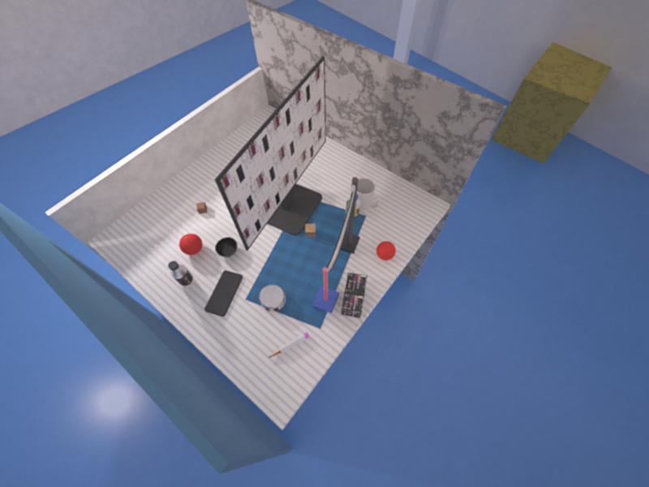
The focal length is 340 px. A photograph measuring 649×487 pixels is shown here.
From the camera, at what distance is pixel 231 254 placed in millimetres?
1188

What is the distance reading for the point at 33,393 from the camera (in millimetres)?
1670

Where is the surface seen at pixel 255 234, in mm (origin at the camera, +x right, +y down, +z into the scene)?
(-227, -28, 1112)

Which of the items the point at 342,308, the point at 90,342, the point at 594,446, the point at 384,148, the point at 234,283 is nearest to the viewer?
the point at 342,308

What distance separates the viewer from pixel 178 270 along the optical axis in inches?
42.51

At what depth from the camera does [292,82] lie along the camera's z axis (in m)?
1.419

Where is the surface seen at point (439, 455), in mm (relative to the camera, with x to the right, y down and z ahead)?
(517, 955, 1514)

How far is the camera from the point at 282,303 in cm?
110.0

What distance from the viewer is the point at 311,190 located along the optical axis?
1356mm

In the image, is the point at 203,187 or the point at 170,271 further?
the point at 203,187

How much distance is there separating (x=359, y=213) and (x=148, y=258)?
0.800 m

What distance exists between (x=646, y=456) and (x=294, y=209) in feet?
6.249

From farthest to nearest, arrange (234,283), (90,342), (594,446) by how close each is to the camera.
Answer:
1. (90,342)
2. (594,446)
3. (234,283)

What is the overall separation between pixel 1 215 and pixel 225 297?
2.010ft

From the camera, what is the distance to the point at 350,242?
121.4 cm

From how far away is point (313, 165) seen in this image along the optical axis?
4.729 ft

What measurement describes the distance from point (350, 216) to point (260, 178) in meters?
0.305

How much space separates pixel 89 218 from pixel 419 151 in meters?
1.226

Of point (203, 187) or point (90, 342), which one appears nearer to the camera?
point (203, 187)

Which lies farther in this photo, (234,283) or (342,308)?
(234,283)

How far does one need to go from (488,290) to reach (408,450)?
946mm

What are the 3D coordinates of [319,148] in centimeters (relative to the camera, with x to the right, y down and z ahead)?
(-2.1, -37.3, 131.5)

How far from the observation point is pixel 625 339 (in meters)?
1.760
